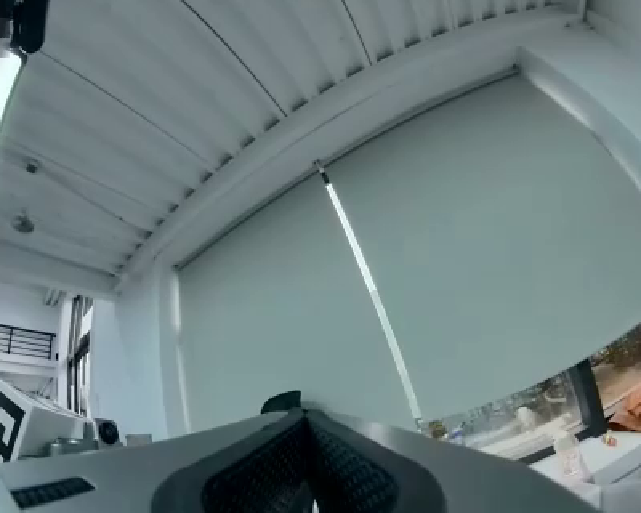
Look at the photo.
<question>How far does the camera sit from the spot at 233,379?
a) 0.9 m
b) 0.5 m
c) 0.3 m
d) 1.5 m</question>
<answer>d</answer>
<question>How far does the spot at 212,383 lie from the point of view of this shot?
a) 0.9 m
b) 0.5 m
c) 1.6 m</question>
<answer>c</answer>
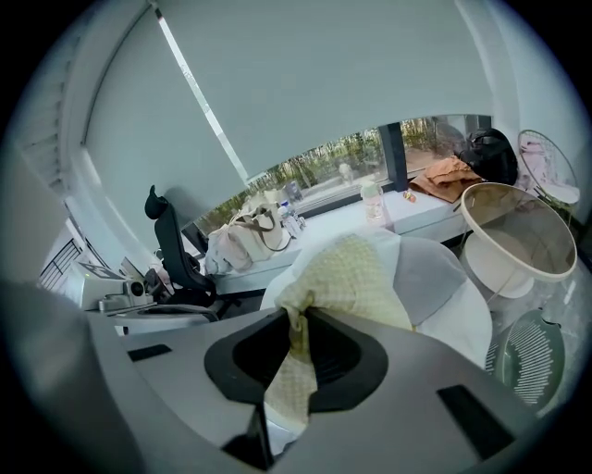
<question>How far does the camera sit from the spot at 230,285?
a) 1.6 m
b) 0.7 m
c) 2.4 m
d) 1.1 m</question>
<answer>d</answer>
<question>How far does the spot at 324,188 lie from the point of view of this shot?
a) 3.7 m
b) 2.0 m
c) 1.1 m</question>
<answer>c</answer>
